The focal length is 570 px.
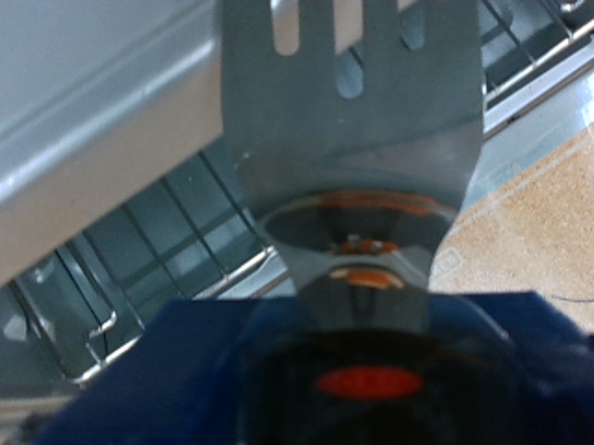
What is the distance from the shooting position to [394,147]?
10.4 cm

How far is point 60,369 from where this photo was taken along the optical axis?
0.716 ft

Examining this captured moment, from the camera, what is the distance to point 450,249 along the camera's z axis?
1.130ft

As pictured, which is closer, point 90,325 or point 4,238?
point 4,238

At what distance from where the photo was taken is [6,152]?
11.0 cm

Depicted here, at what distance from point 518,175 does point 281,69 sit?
0.684ft

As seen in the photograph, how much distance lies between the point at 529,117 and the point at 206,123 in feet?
0.67

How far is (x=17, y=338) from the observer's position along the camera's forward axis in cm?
20.8

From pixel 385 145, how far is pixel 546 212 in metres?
0.27

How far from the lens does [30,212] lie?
11.8 centimetres

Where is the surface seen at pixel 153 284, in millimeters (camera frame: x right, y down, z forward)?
(-59, 24, 218)

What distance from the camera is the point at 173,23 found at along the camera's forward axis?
11.1cm

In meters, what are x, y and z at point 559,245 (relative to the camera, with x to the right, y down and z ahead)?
(0.151, 0.015, 0.342)

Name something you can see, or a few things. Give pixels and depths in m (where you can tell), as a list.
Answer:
- grey metal spatula (349, 130): 0.105 m
- dark blue mount (177, 371)

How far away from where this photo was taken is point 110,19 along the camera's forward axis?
11.1 centimetres

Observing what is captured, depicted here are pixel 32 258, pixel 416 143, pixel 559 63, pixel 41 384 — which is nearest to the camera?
pixel 416 143

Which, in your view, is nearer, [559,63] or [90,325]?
[90,325]

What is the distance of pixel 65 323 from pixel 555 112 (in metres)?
0.24
